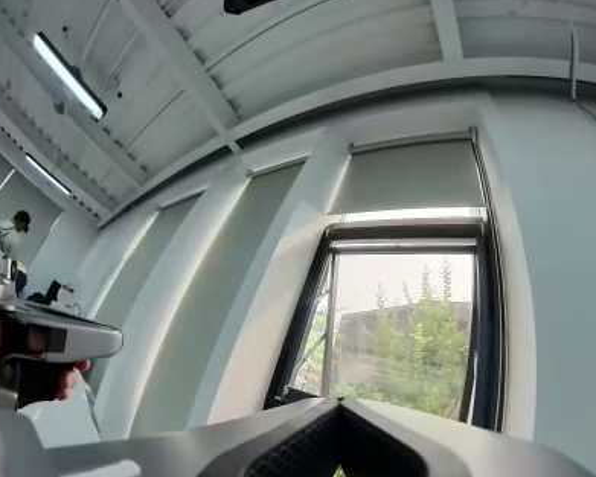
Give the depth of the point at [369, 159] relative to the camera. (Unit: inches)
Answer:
52.8 inches.
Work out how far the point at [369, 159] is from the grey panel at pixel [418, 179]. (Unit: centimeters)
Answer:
38.6 centimeters.
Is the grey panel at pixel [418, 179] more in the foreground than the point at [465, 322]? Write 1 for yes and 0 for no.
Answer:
0
